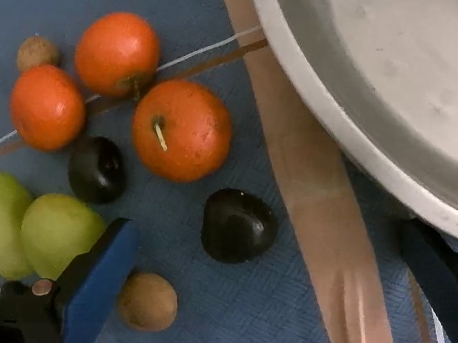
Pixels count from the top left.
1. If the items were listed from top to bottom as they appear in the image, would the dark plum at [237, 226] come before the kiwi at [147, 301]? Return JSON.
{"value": "yes"}
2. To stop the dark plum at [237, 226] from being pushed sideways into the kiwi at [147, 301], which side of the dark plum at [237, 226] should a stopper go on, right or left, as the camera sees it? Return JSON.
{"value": "left"}
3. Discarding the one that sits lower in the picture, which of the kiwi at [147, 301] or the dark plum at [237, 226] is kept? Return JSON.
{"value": "the dark plum"}
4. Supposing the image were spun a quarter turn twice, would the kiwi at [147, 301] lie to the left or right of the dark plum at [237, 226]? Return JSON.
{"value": "right"}
